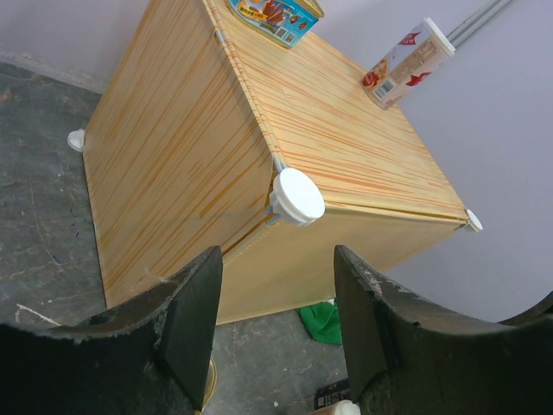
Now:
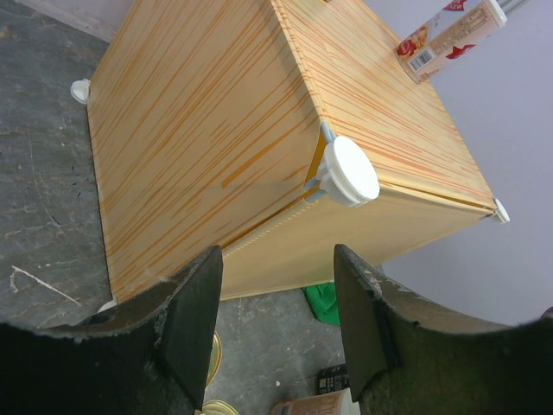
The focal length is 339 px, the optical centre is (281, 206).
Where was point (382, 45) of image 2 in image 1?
[347, 79]
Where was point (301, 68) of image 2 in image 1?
[255, 113]
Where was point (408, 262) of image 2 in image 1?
[402, 277]
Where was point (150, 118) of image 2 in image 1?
[138, 161]
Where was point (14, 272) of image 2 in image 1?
[19, 310]
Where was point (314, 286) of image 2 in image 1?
[307, 307]
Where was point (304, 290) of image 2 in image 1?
[298, 311]
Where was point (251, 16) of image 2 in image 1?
[215, 72]
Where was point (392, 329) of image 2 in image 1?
on the gripper
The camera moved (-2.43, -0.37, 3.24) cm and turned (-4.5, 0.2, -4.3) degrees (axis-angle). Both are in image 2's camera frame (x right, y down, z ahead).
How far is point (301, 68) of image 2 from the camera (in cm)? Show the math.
Same point in image 1: (255, 113)
Lens distortion: small
With the camera's turn undone = (255, 113) rotated by (4.5, -0.2, 4.3) degrees = (261, 82)
Parallax in x = 261 - 301 = -40 px
Pixels from centre = 261 - 281 = -20 px
Depth = (focal length × move right - pixels from centre × move ahead) / parallax = (339 × (-2.43) - (-20) × 3.24) / (-40) = (-823.77 - (-64.8)) / (-40) = -758.97 / (-40) = 19.0 cm
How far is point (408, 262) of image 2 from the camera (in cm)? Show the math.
Same point in image 1: (402, 277)
Lens distortion: small
With the camera's turn undone = (402, 277) rotated by (4.5, -0.2, 4.3) degrees = (394, 258)
Parallax in x = 394 - 408 = -14 px
Pixels from centre = 394 - 281 = 113 px
Depth = (focal length × move right - pixels from centre × move ahead) / parallax = (339 × (-2.43) - 113 × 3.24) / (-14) = (-823.77 - 366.12) / (-14) = -1189.89 / (-14) = 85.0 cm
